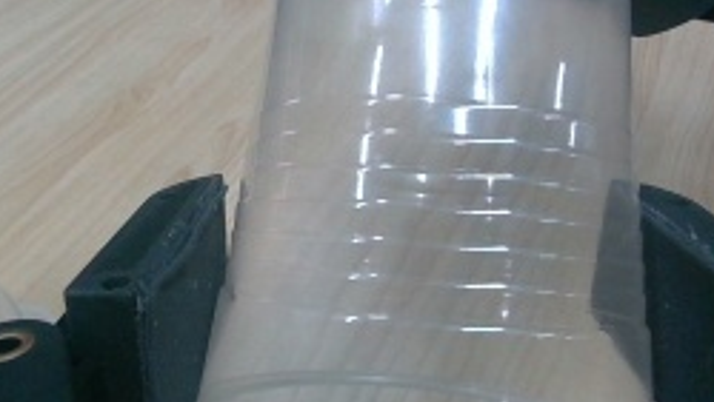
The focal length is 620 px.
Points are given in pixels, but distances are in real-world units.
- spatial distance the point at (69, 67) to the point at (147, 303): 323mm
- depth to the point at (69, 67): 350mm
- the point at (12, 126) z-depth: 314mm
- the point at (147, 303) camera depth: 71mm
- the point at (49, 21) depth estimate: 387mm
